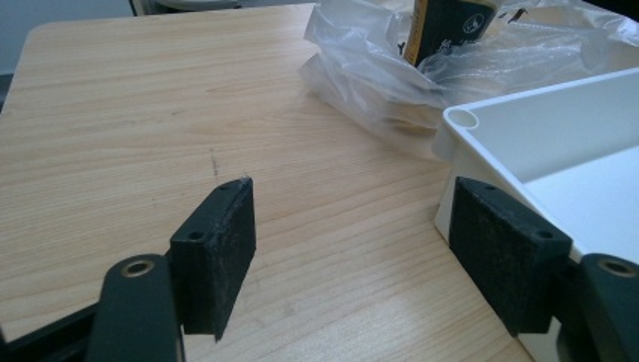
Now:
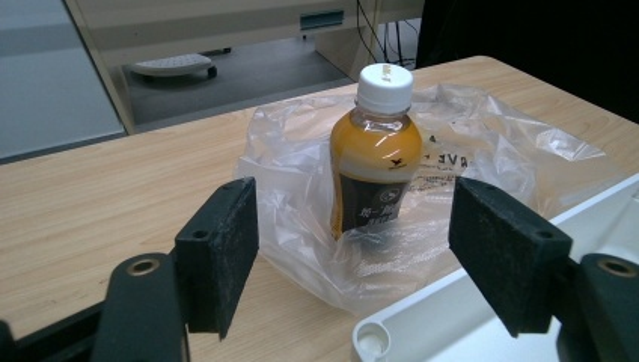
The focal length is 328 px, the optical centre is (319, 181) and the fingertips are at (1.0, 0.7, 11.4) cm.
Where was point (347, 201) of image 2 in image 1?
[428, 30]
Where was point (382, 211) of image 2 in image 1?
[461, 44]
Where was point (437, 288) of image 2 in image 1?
[531, 94]
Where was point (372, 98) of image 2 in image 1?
out of view
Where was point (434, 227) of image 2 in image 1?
[521, 52]
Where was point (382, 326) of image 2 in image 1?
[470, 113]
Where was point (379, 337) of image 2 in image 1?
[468, 118]
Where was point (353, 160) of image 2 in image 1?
out of view
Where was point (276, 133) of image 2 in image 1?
out of view
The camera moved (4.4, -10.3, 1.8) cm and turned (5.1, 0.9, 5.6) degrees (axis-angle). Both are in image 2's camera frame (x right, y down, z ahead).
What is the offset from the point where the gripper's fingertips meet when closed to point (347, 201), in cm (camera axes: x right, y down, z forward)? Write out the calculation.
In image 1: (428, 30)
Lens distortion: small
With the camera's turn undone = (428, 30) rotated by (-5.1, -0.9, -5.6) degrees = (405, 56)
Parallax in y = 56 − 201 = -145 px
Pixels from centre = 56 − 181 = -125 px
Depth = (focal length × move down − pixels from centre × move ahead) / parallax = (328 × (-10.3) − (-125) × 1.8) / (-145) = (-3378.4 − (-225)) / (-145) = -3153.4 / (-145) = 21.7 cm
Right of the camera = (x − centre x) × depth / focal length = (347 − 319) × 21.7 / 328 = 1.9 cm
Down from the camera = (y − centre y) × depth / focal length = (201 − 181) × 21.7 / 328 = 1.3 cm
From the fingertips = (right, down, depth) − fingertips = (1.9, 1.3, 21.7) − (1.0, 0.7, 11.4) = (0.9, 0.6, 10.3) cm
Between the fingers? no
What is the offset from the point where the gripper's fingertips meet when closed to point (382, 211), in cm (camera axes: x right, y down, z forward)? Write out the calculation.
In image 1: (461, 44)
Lens distortion: small
With the camera's turn undone = (461, 44) rotated by (-5.1, -0.9, -5.6) degrees = (438, 66)
Parallax in y = 66 − 211 = -145 px
Pixels from centre = 66 − 181 = -115 px
Depth = (focal length × move down − pixels from centre × move ahead) / parallax = (328 × (-10.3) − (-115) × 1.8) / (-145) = (-3378.4 − (-207)) / (-145) = -3171.4 / (-145) = 21.9 cm
Right of the camera = (x − centre x) × depth / focal length = (382 − 319) × 21.9 / 328 = 4.2 cm
Down from the camera = (y − centre y) × depth / focal length = (211 − 181) × 21.9 / 328 = 2.0 cm
From the fingertips = (right, down, depth) − fingertips = (4.2, 2.0, 21.9) − (1.0, 0.7, 11.4) = (3.2, 1.3, 10.5) cm
Between the fingers? no
